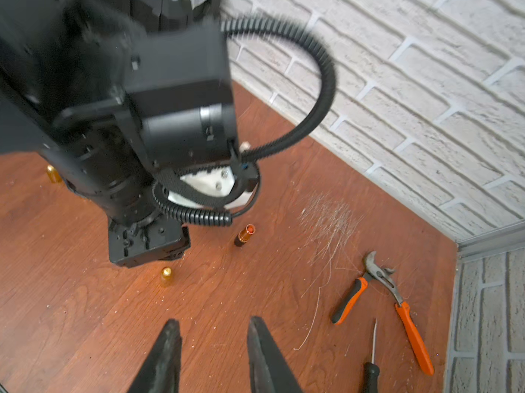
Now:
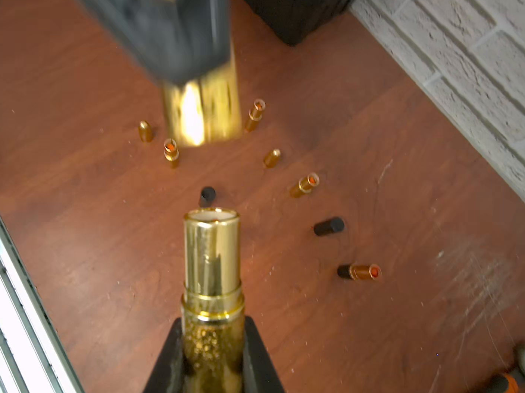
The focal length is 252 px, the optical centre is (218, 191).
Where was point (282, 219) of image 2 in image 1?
hidden
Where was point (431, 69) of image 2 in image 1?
[270, 90]
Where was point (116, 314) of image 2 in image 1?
[49, 333]
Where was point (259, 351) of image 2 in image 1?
on the gripper
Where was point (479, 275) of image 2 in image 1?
[331, 218]
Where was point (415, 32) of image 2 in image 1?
[253, 69]
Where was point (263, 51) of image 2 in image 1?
hidden
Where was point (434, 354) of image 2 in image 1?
[314, 280]
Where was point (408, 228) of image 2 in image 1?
[279, 199]
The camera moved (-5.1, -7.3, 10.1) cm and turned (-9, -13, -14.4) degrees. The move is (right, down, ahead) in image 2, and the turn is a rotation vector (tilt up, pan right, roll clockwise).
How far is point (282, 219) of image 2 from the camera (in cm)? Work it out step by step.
In image 1: hidden, so can't triangulate
Depth ≈ 37.8 cm
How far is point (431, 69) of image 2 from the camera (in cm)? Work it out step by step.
In image 1: (270, 90)
Lens distortion: small, but non-square pixels can throw off triangulation
Depth ≈ 48.0 cm
